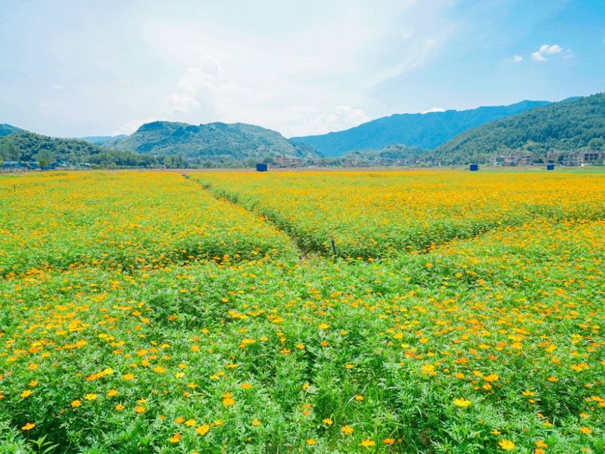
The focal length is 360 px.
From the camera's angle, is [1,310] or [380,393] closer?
[380,393]

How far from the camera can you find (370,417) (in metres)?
4.57

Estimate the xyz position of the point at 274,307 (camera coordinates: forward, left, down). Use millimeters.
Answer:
(7104, 552, 1583)

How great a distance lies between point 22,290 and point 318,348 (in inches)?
264

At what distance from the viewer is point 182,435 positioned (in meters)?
3.79

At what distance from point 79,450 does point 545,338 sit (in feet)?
21.9

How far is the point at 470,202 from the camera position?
68.0ft

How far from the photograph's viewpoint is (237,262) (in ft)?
36.7

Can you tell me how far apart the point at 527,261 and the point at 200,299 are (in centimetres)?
895

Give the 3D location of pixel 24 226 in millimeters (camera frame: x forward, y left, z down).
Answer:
(15092, 11803, -26)

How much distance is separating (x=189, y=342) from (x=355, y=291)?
142 inches

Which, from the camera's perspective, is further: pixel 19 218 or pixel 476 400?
pixel 19 218

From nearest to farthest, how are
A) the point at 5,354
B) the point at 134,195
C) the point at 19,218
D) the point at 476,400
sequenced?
the point at 476,400
the point at 5,354
the point at 19,218
the point at 134,195

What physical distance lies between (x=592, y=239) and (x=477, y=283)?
671 centimetres

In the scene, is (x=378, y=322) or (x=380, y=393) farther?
(x=378, y=322)

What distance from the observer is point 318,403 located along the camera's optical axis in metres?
4.77

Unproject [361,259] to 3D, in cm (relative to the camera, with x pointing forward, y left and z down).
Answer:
(1074, -175, 97)

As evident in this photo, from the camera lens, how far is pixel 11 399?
4380 millimetres

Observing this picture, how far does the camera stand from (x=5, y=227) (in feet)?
49.3

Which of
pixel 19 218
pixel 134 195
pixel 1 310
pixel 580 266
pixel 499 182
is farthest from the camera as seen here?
pixel 499 182

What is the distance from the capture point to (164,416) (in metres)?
4.15

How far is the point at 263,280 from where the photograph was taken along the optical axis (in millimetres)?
8531

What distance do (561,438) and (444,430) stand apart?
119 centimetres
